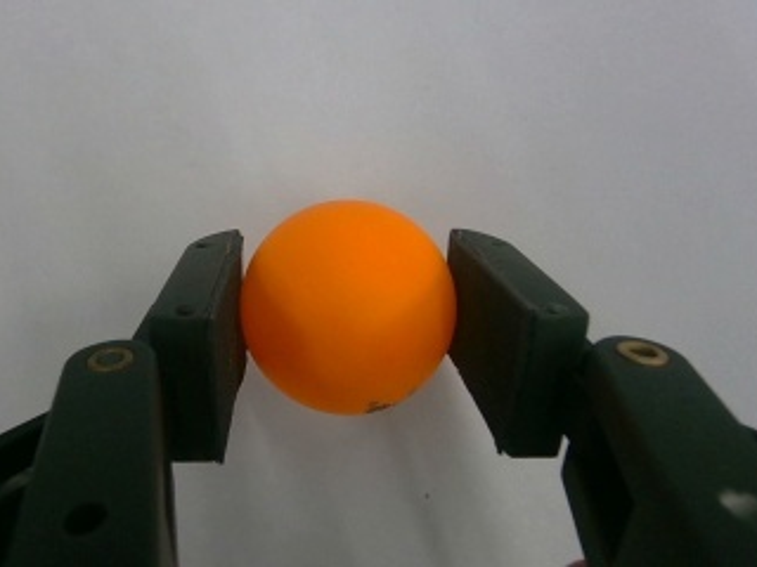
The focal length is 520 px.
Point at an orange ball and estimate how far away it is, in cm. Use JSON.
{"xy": [346, 291], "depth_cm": 8.9}
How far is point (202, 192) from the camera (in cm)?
13.4
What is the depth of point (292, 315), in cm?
9.1
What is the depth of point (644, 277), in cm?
12.9
